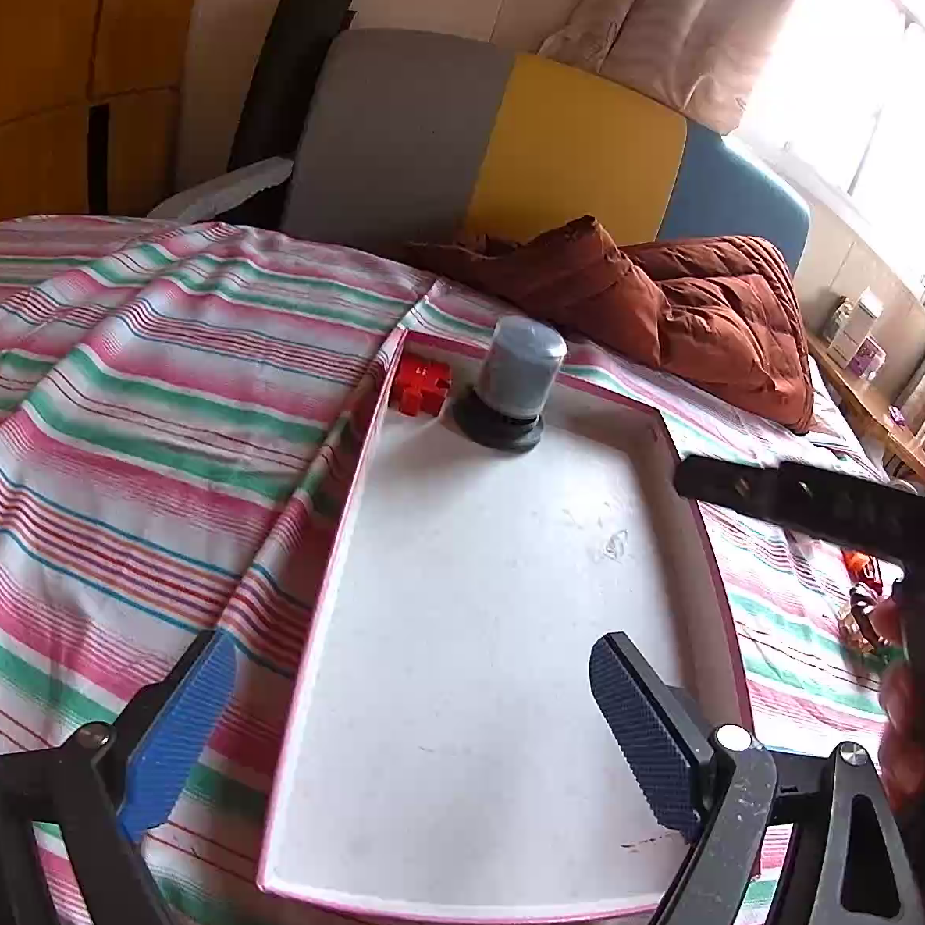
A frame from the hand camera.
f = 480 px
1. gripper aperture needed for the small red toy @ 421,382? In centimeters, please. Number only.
3.3
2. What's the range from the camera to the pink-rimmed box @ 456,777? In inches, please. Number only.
6.1
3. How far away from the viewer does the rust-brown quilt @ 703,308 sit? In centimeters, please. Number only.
46.4
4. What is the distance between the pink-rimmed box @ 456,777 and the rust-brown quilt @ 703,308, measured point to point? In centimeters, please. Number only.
56.4
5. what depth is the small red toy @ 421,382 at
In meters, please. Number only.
0.282
